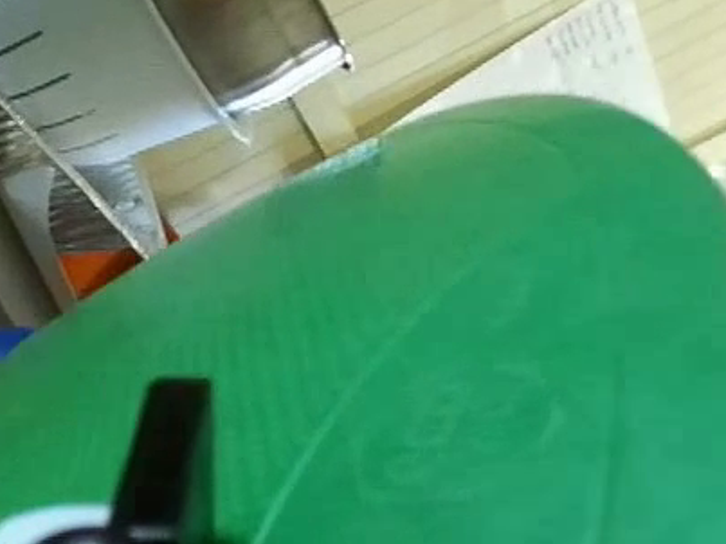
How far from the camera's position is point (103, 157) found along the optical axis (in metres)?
0.805

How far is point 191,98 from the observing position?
765 mm

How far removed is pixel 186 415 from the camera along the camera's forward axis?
0.142 meters

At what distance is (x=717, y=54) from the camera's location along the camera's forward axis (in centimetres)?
286.6

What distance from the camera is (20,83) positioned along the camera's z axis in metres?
0.746

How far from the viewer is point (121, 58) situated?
73.6 centimetres

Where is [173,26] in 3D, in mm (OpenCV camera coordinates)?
(-108, -140, 746)

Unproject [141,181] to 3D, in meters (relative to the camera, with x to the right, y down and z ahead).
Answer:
(-0.159, -0.065, 0.939)

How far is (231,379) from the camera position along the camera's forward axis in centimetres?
16.9

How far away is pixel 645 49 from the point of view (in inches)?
108.33

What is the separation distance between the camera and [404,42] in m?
2.475

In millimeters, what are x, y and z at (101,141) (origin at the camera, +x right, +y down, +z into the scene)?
(-157, -79, 790)
